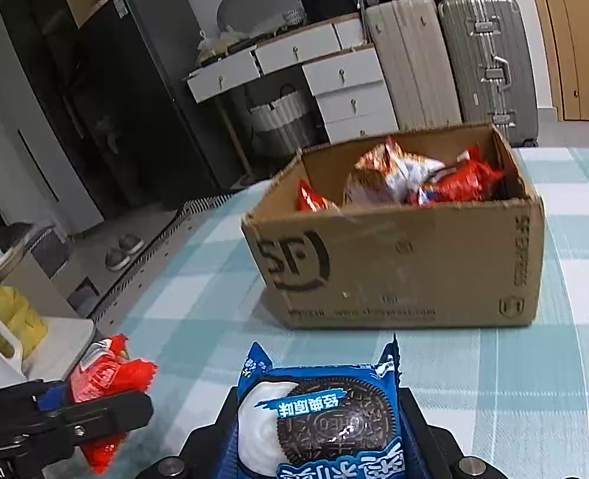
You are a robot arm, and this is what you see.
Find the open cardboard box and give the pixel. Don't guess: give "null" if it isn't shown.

(398,261)

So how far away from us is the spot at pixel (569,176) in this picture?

0.35 meters

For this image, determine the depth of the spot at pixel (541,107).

1.65 meters

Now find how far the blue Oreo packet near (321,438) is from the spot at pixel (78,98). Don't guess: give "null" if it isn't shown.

2.81 meters

